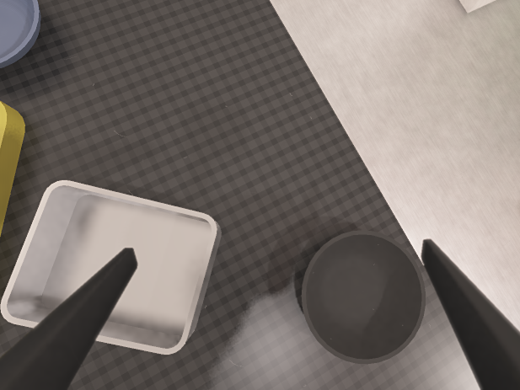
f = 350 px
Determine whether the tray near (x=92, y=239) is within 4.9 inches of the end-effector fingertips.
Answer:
no
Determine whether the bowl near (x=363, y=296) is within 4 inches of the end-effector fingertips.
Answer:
no
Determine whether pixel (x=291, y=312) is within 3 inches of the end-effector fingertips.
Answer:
no
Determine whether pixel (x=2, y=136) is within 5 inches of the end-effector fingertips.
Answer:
no
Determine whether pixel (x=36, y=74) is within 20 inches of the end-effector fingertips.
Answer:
yes
